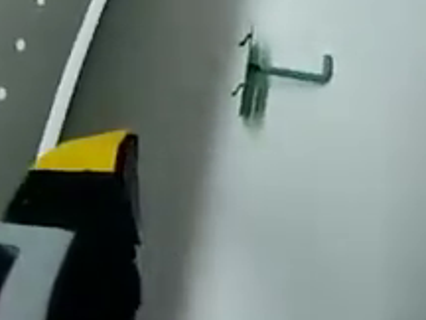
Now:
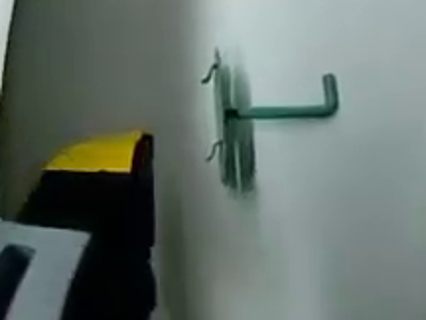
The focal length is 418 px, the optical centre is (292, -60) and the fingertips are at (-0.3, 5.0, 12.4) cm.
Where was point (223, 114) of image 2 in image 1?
[249, 66]
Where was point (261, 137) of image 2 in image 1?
[274, 89]
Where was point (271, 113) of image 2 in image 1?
[283, 72]
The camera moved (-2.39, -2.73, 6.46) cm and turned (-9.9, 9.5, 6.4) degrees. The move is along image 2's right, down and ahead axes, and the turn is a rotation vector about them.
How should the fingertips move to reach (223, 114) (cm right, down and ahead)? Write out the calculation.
Same point in image 1: (249, 66)
Lens distortion: significant, but it mostly cancels in the depth
Corrected for the turn = (249, 66) rotated by (9.9, -9.5, -6.4) degrees = (190, 1)
Parallax in y = 1 - 114 = -113 px
Pixels from centre = 1 - (-60) = 61 px
Depth = (focal length · move down - pixels from centre · move ahead) / parallax = (418 · (-2.73) - 61 · 6.46) / (-113) = (-1141.14 - 394.06) / (-113) = -1535.2 / (-113) = 13.6 cm
Right of the camera ≈ -2.4 cm
Down from the camera ≈ 6.0 cm
Offset = (right, down, depth) - fingertips = (-2.4, 6.0, 13.6) - (-0.3, 5.0, 12.4) = (-2.1, 1.0, 1.2) cm
Would closing now pinch that exact spot? maybe
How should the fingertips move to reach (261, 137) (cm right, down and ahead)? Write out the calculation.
Same point in image 1: (274, 89)
Lens distortion: significant, but it mostly cancels in the depth
Corrected for the turn = (274, 89) rotated by (9.9, -9.5, -6.4) degrees = (218, 18)
Parallax in y = 18 - 137 = -119 px
Pixels from centre = 18 - (-60) = 78 px
Depth = (focal length · move down - pixels from centre · move ahead) / parallax = (418 · (-2.73) - 78 · 6.46) / (-119) = (-1141.14 - 503.88) / (-119) = -1645.02 / (-119) = 13.8 cm
Right of the camera ≈ -1.1 cm
Down from the camera ≈ 7.0 cm
Offset = (right, down, depth) - fingertips = (-1.1, 7.0, 13.8) - (-0.3, 5.0, 12.4) = (-0.8, 2.0, 1.4) cm
Would closing now pinch that exact spot? no
